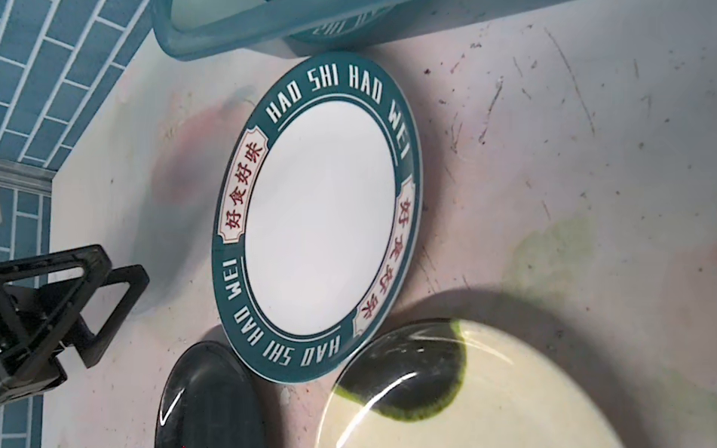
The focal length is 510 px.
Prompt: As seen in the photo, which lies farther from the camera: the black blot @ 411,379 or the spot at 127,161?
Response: the spot at 127,161

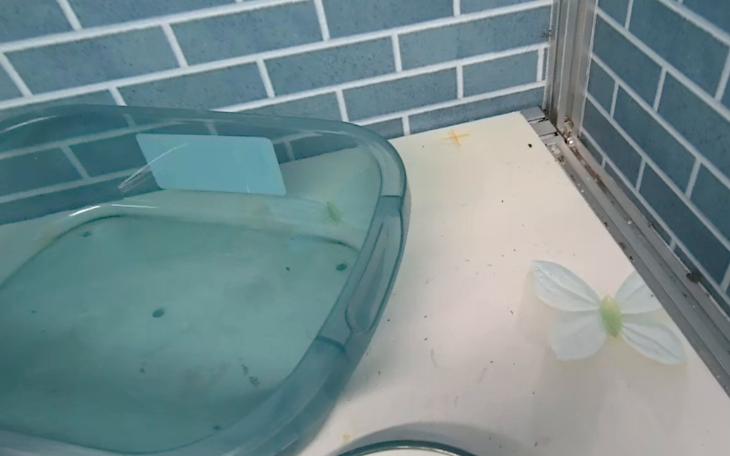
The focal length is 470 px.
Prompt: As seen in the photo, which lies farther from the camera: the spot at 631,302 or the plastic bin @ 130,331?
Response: the plastic bin @ 130,331

